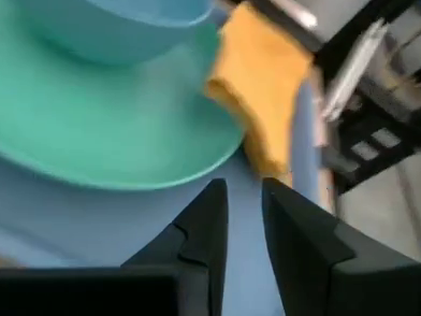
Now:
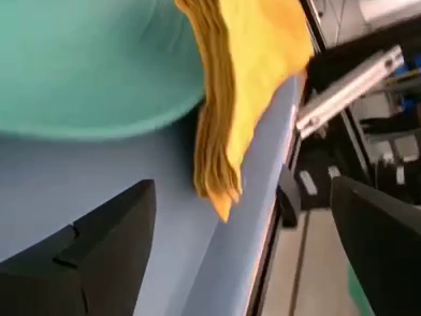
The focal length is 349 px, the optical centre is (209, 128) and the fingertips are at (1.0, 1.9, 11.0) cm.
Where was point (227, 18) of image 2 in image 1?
[238, 88]
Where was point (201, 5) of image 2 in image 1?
[220, 91]
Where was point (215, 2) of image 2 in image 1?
[228, 85]
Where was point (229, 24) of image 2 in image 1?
[240, 90]
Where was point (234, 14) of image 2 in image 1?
[242, 79]
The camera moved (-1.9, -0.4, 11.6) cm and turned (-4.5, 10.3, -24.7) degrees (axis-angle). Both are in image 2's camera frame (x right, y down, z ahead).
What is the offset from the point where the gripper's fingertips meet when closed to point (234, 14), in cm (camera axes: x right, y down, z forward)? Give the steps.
Match in image 1: (242, 79)
Lens distortion: small
With the camera's turn undone = (242, 79) rotated by (4.5, -10.3, 24.7) degrees = (205, 57)
Disparity in y = 57 - 14 = 43 px
Pixels from centre = 57 - 128 = -71 px
Depth = (focal length * move down - pixels from centre * move ahead) / disparity = (349 * (-0.4) - (-71) * 11.6) / 43 = (-139.6 - (-823.6)) / 43 = 684 / 43 = 15.9 cm
Right of the camera = (x - centre x) * depth / focal length = (234 - 209) * 15.9 / 349 = 1.1 cm
Down from the camera = (y - centre y) * depth / focal length = (14 - 128) * 15.9 / 349 = -5.2 cm
From the fingertips = (right, down, depth) - fingertips = (1.1, -5.2, 15.9) - (1.0, 1.9, 11.0) = (0.1, -7.1, 4.9) cm
Between the fingers? no
